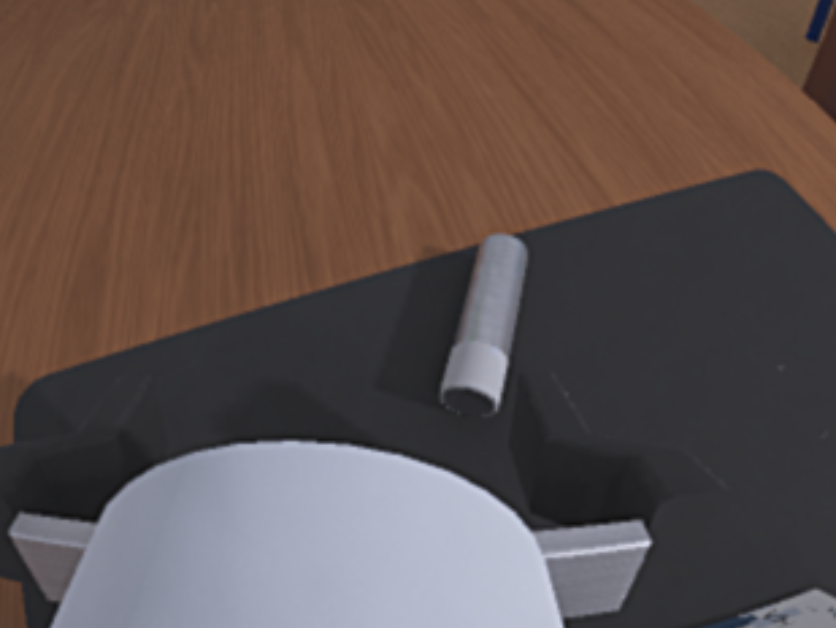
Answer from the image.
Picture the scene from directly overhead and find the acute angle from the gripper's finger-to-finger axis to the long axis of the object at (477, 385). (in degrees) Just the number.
72
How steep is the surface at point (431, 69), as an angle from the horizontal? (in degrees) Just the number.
0
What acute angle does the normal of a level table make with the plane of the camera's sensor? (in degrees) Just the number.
53
